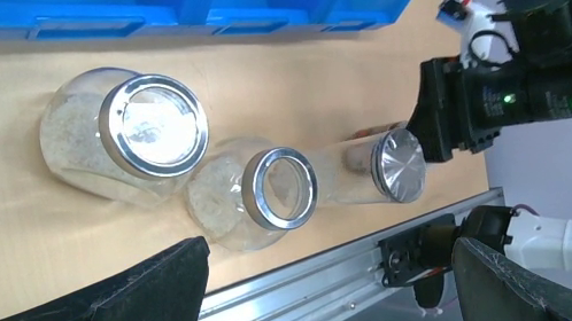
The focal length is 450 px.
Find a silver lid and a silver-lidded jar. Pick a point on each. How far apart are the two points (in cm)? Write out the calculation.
Silver lid: at (154, 132), depth ≈ 28.9 cm
Silver-lidded jar: at (123, 132), depth ≈ 27.4 cm
Gap in the image plane ≈ 1.3 cm
Depth gap = 28.9 - 27.4 = 1.5 cm
Straight-line distance = sqrt(gap in the image plane^2 + depth gap^2) = sqrt(1.3^2 + 1.5^2) = 2.0 cm
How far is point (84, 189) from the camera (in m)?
0.333
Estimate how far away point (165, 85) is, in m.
0.295
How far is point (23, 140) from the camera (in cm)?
32.0
